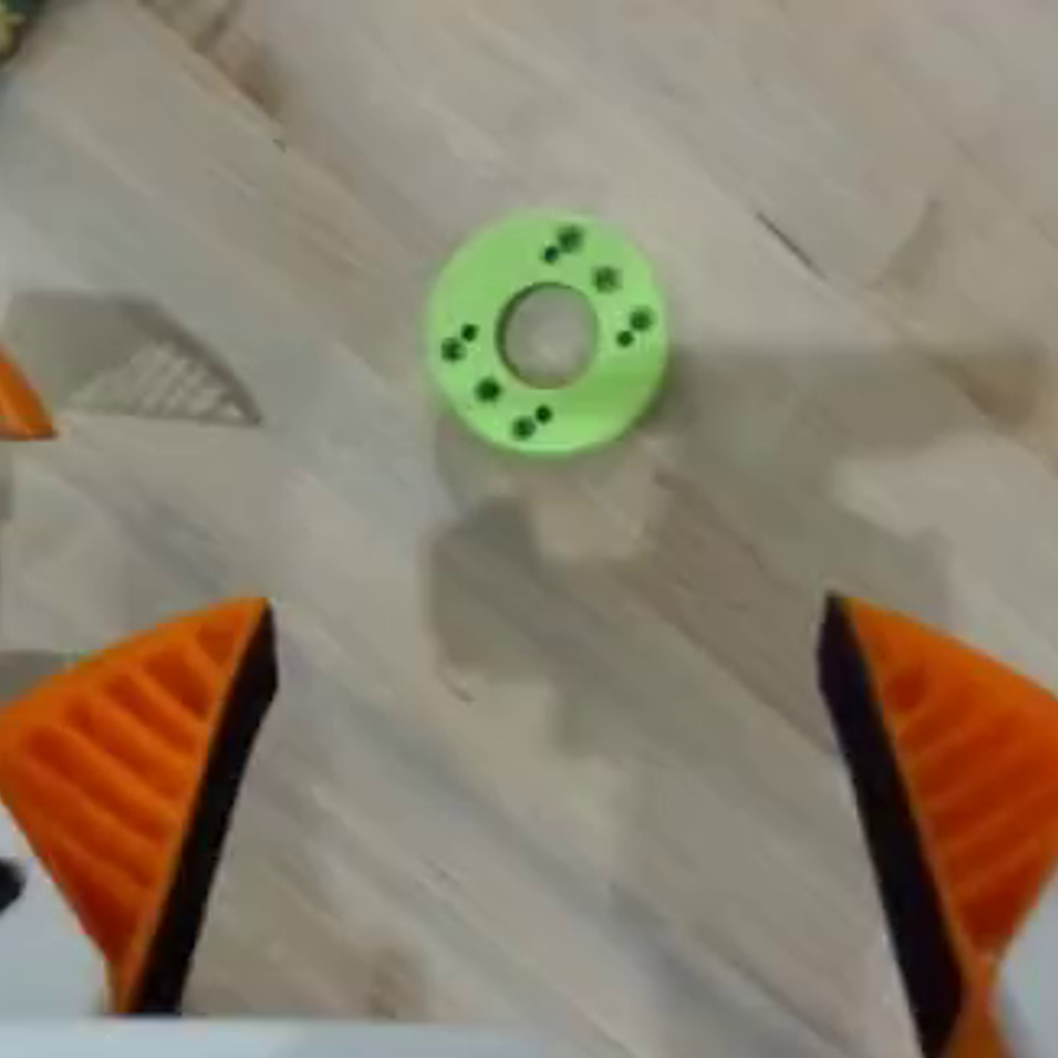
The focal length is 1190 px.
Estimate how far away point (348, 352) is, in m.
0.453
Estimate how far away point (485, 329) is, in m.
0.430
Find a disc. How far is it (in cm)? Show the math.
Position in the image: (546, 329)
Edges: (546, 212), (546, 452)
Size in pixels = 452 - 212 = 240 px
Real size ≈ 8.6 cm
Distance = focal length * real size / size in pixels = 1190 * 8.6 / 240 = 42.6 cm
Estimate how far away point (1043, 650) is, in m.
0.458
